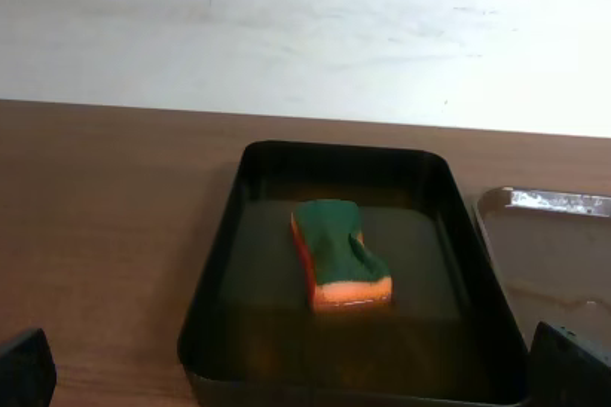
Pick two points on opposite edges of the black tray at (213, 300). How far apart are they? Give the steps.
Physical span: about 19.6 cm
Edge pixels: (200, 273), (505, 301)
Apparent span = sqrt((505 - 200)^2 + (301 - 273)^2) = 306 px
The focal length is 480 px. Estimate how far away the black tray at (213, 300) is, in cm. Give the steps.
Distance from the camera = focal length * physical span / apparent span = 480 * 19.6 / 306 = 30.7 cm
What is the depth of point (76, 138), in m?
0.55
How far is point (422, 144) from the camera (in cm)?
57.2
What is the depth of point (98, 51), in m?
0.60
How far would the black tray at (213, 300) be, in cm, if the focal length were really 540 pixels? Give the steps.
Distance from the camera = focal length * physical span / apparent span = 540 * 19.6 / 306 = 34.6 cm
